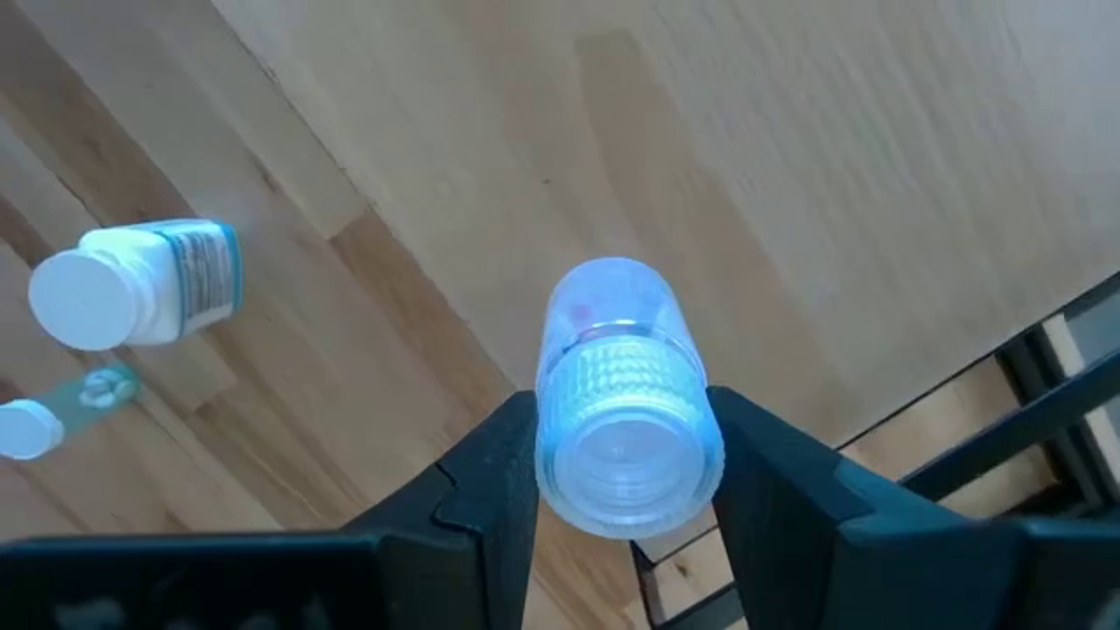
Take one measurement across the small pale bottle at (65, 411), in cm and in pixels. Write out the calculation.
True size: about 2.3 cm
Edge pixels: (57, 387), (74, 433)
Size in the image = sqrt((74 - 57)^2 + (433 - 387)^2) = 49 px
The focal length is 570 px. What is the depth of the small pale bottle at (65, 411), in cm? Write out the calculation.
Distance from the camera = focal length * true size / size in the image = 570 * 2.3 / 49 = 26.8 cm
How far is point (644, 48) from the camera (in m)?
0.144
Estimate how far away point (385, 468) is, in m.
0.334
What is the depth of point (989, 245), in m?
0.162
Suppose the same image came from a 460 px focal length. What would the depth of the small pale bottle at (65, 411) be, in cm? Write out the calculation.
Distance from the camera = focal length * true size / size in the image = 460 * 2.3 / 49 = 21.6 cm
